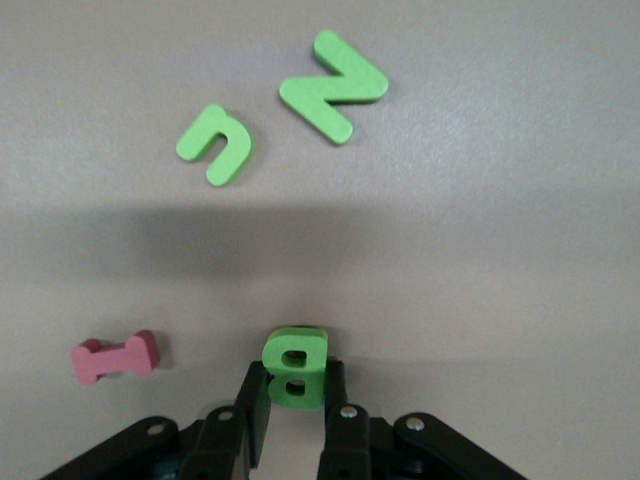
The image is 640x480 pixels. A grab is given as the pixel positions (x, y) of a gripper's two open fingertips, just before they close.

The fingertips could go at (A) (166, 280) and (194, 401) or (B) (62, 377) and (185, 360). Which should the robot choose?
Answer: B

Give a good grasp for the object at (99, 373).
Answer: [[108, 308], [130, 397]]

